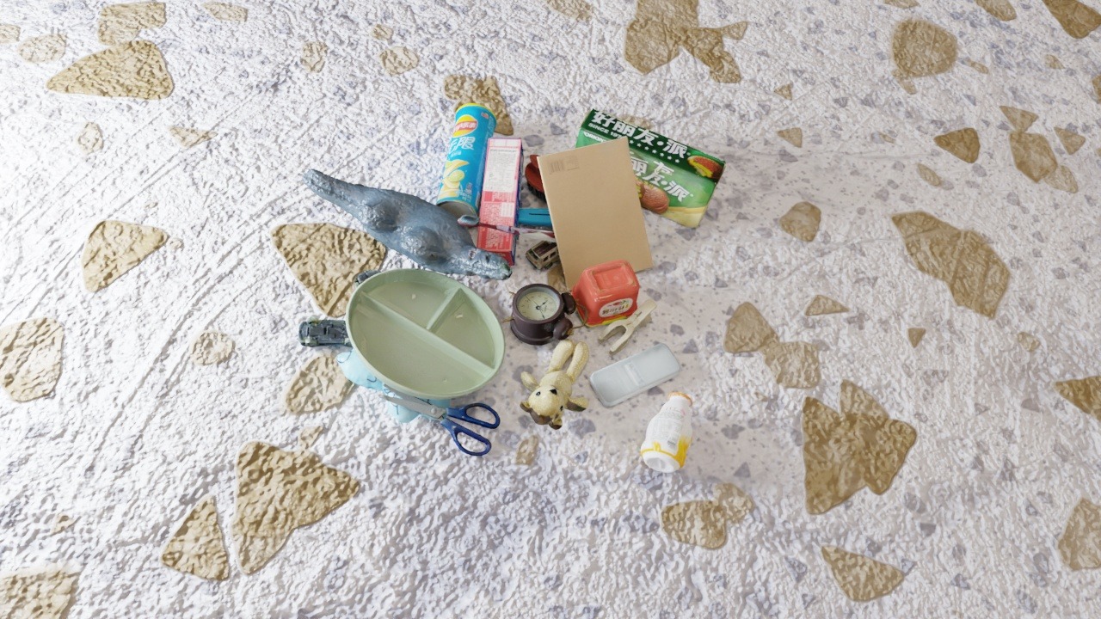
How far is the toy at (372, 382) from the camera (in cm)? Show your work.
Opposite edges: (341, 353), (444, 407)
Real size ≈ 16.2 cm
Apparent size = √((444 - 341)² + (407 - 353)²) = 116 px
Focal length ≈ 790 px
Distance from the camera = focal length × real size / apparent size = 790 × 16.2 / 116 = 110.3 cm
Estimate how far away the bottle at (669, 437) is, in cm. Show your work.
Opposite edges: (683, 393), (657, 471)
Real size ≈ 11.3 cm
Apparent size = √((683 - 657)² + (471 - 393)²) = 82 px
Distance from the camera = focal length × real size / apparent size = 790 × 11.3 / 82 = 108.9 cm
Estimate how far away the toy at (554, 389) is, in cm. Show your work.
Opposite edges: (560, 340), (559, 428)
Real size ≈ 12.4 cm
Apparent size = √((560 - 559)² + (428 - 340)²) = 88 px
Distance from the camera = focal length × real size / apparent size = 790 × 12.4 / 88 = 111.3 cm
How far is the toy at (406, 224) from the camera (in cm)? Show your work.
Opposite edges: (304, 172), (510, 275)
Real size ≈ 34.2 cm
Apparent size = √((510 - 304)² + (275 - 172)²) = 230 px
Distance from the camera = focal length × real size / apparent size = 790 × 34.2 / 230 = 117.5 cm
